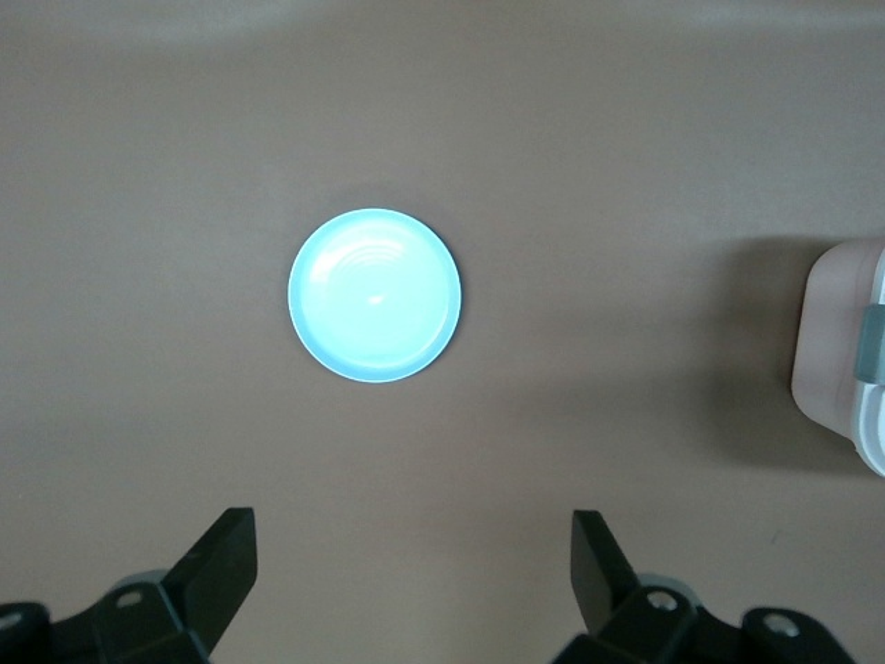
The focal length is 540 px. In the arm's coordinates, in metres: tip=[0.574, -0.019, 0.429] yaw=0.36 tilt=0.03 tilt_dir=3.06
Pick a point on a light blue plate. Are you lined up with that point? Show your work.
Light blue plate: at (374, 282)
Spot straight below the gripper: (447, 364)
Gap right in the picture ≈ -0.079 m
Gap up in the picture ≈ 0.092 m
Picture right, in the arm's axes = (cos(yaw), sin(yaw)) = (cos(0.36), sin(0.36)) = (0.936, 0.352)
Picture up, in the arm's axes = (-sin(yaw), cos(yaw)) = (-0.352, 0.936)
Move = gap right · picture right + gap up · picture up = -0.079 · (0.936, 0.352) + 0.092 · (-0.352, 0.936) = (-0.106, 0.058) m
Goal = tip + move = (0.574, -0.019) + (-0.106, 0.058) = (0.468, 0.039) m
Distance to move = √((-0.106)² + 0.058²) = 0.121 m
Lined up (within 0.02 m)? 0.121 ≥ 0.02, so no
